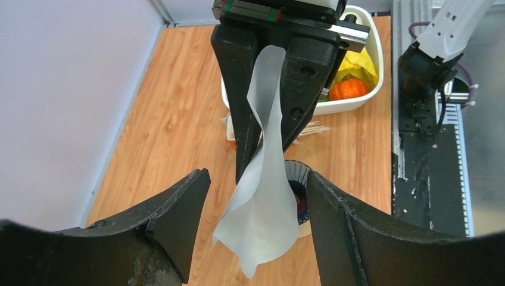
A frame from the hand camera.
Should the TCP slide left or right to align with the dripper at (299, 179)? right
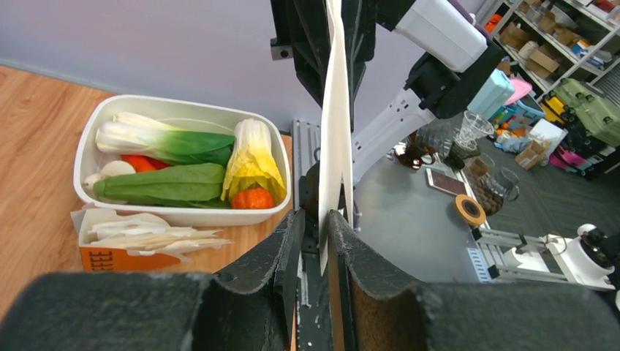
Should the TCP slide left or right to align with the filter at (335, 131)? right
